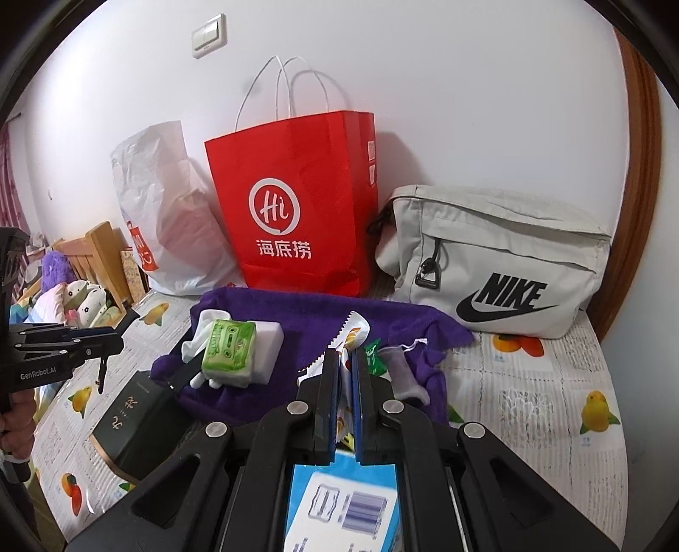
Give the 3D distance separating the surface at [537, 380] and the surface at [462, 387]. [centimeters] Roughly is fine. 11 centimeters
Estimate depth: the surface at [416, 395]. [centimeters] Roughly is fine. 21 centimeters
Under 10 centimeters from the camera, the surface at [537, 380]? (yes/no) no
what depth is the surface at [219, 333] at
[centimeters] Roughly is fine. 27 centimeters
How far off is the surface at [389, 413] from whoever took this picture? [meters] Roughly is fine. 0.07 meters
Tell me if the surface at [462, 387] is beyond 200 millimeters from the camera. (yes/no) yes
